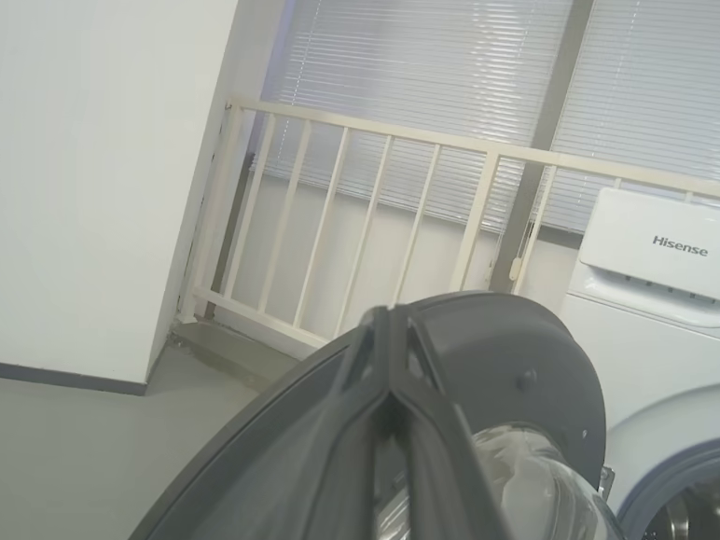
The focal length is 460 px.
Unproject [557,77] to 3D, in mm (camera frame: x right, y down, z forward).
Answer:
(694, -678, 1519)

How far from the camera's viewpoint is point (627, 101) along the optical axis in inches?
56.14

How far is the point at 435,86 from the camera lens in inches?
67.49

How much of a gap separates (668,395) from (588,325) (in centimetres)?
10.6

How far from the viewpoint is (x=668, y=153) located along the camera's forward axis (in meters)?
1.363

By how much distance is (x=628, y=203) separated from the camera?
1.627 ft

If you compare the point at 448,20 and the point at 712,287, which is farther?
the point at 448,20

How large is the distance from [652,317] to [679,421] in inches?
4.49

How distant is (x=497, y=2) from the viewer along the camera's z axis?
1623 mm

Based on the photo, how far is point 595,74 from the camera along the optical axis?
4.842 ft

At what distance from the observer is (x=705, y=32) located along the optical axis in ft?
4.356

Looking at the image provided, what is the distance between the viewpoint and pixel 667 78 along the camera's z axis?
1.374 meters

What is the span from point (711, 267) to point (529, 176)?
1.108 metres

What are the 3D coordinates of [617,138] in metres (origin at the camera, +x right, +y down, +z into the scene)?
(0.866, -0.443, 1.432)

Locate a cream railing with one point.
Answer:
[367, 191]

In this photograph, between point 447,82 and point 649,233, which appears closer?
point 649,233

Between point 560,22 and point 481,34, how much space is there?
283mm

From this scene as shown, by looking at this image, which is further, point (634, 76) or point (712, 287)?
point (634, 76)
